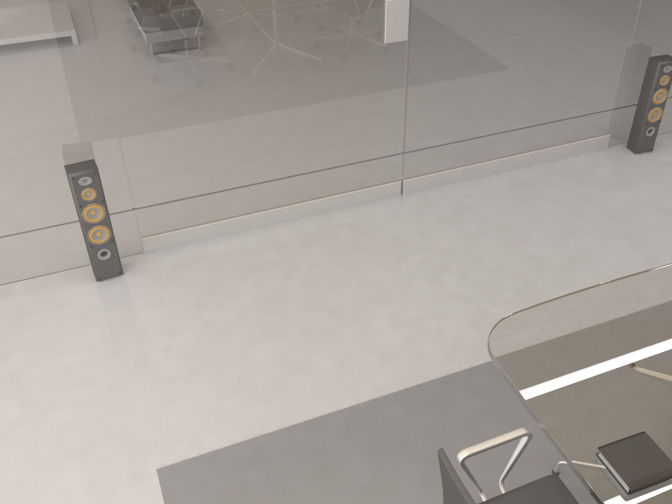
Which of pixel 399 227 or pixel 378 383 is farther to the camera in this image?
pixel 399 227

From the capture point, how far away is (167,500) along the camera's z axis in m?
2.94

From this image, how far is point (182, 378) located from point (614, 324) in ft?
6.57

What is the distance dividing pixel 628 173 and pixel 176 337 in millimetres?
3315

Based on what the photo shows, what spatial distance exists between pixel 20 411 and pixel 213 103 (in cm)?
184

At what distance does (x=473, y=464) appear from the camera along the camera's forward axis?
10.0 ft

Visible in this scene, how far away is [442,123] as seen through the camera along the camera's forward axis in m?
4.59

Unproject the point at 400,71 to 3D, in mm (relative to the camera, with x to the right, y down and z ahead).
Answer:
(388, -1080, 4254)

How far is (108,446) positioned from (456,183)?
2848mm

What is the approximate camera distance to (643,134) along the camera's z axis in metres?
5.10

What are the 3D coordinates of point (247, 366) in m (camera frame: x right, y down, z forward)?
(-0.43, 0.56, 3.54)

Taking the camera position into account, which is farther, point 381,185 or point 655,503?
point 381,185

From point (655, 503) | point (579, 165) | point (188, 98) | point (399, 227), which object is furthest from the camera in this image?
point (579, 165)

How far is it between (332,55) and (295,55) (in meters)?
0.22

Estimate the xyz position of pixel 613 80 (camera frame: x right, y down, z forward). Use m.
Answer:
(1.95, -1.20, 4.93)

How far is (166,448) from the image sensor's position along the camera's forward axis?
3.16 m

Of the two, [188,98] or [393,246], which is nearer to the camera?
[188,98]

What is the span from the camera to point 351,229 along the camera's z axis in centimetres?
448

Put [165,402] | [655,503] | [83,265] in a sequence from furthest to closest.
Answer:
[83,265] > [165,402] > [655,503]

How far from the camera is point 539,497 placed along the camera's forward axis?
7.98 feet

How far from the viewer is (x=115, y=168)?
3.94 metres

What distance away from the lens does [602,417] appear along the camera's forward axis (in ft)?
7.64

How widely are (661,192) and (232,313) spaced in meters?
3.00
